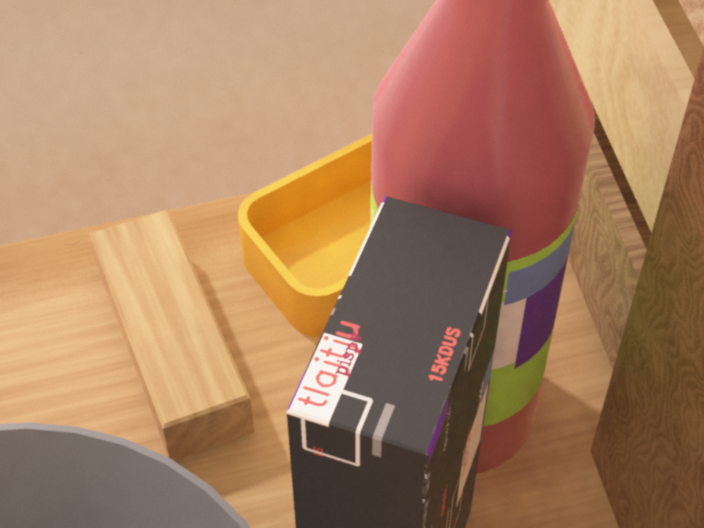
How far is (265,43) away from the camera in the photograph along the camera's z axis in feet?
2.700

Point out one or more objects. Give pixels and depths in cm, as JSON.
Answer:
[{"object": "box", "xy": [401, 376], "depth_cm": 37.7}]

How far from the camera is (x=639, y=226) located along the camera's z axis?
63.9 cm

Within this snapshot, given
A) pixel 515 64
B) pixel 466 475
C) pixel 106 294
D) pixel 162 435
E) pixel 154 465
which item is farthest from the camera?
pixel 106 294

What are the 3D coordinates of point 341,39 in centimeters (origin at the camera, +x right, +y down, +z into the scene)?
(-0.7, -14.4, 83.8)

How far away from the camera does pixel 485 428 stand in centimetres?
54.2

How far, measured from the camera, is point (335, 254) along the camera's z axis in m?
0.643

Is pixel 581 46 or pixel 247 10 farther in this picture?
pixel 247 10

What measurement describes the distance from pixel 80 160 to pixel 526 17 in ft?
1.690

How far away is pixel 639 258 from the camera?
0.543 m

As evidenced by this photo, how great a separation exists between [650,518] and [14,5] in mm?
462

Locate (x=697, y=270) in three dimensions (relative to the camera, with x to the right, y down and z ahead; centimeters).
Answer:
(11.2, 0.2, 42.3)

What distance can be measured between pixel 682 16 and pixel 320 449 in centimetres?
30.8

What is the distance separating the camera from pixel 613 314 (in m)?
0.577

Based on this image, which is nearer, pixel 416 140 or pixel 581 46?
pixel 416 140

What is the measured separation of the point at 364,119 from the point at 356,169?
24.8 cm

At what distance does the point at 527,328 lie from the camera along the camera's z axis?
49.4 centimetres

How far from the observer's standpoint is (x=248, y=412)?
1.866 feet
